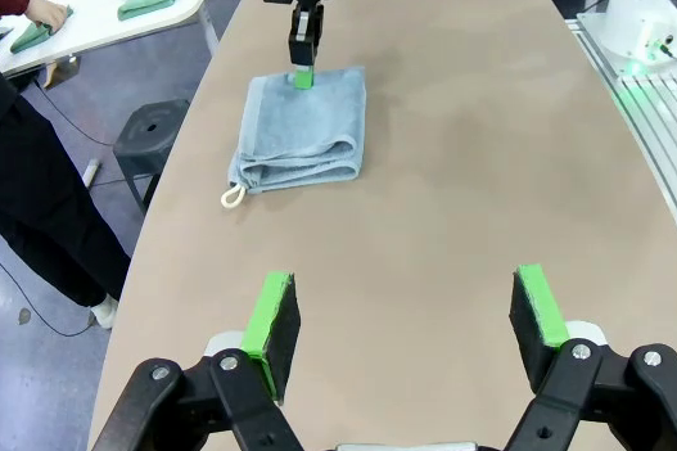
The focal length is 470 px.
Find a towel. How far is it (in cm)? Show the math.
Location: (301, 135)
Edges: (240, 142), (364, 132)
Size in pixels = sqrt((364 - 240)^2 + (142 - 132)^2) = 124 px
Physical size: about 14.5 cm
Distance from the camera = focal length * physical size / size in pixels = 470 * 14.5 / 124 = 55.0 cm
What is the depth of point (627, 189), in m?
0.468
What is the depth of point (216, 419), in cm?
9.4
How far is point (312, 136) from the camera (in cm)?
53.6
